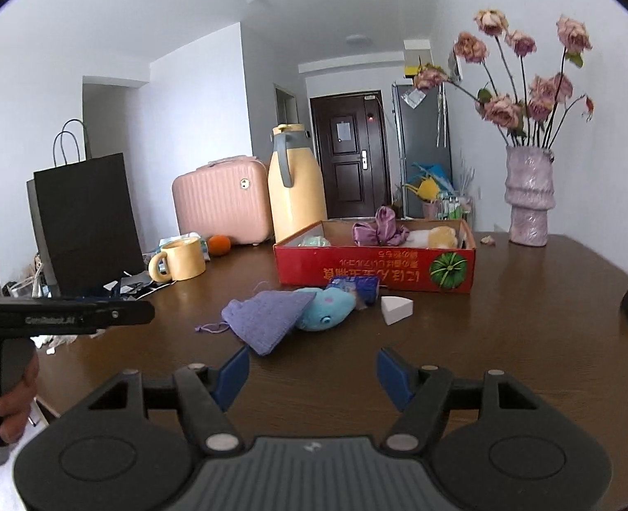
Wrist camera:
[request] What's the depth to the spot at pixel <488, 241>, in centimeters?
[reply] 65.3 centimeters
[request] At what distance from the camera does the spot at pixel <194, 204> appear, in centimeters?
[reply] 83.8 centimeters
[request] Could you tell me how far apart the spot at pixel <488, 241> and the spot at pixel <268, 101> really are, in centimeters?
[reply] 334.8 centimeters
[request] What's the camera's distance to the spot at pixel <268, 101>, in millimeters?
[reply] 3309 millimeters
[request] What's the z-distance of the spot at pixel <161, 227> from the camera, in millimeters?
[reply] 3543 millimeters
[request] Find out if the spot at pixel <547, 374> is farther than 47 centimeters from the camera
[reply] no
